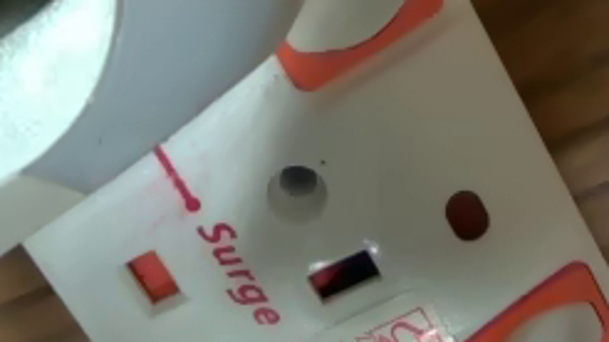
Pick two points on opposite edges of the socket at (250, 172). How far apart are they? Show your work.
Physical size ~ 6.3 cm
Edge pixels: (54, 275), (491, 46)
Apparent size = sqrt((491 - 54)**2 + (275 - 46)**2) = 493 px
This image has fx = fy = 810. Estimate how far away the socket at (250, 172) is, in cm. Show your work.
Distance from the camera = focal length * physical size / apparent size = 810 * 6.3 / 493 = 10.4 cm
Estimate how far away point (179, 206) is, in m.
0.101
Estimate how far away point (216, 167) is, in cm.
9.9
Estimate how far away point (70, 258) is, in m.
0.105
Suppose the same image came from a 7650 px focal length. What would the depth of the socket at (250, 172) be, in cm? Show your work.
Distance from the camera = focal length * physical size / apparent size = 7650 * 6.3 / 493 = 97.8 cm
